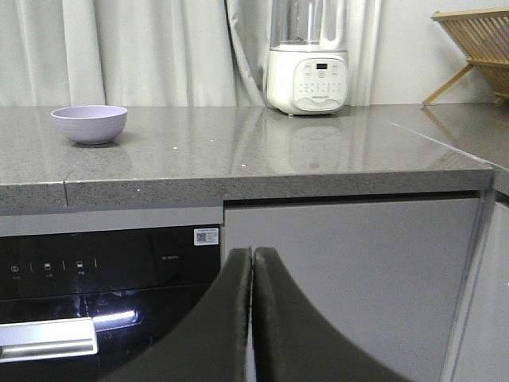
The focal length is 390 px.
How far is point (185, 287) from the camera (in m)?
0.692
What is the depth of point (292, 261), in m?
0.687
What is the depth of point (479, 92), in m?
1.309
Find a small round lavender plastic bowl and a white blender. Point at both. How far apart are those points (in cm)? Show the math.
Small round lavender plastic bowl: at (89, 123), depth ≈ 70.9 cm
White blender: at (308, 55), depth ≈ 98.7 cm
Offset in the image plane ≈ 47.7 cm
Depth offset = 98.7 - 70.9 = 27.8 cm
Distance = sqrt(offset in the image plane^2 + depth offset^2) = sqrt(47.7^2 + 27.8^2) = 55.2 cm
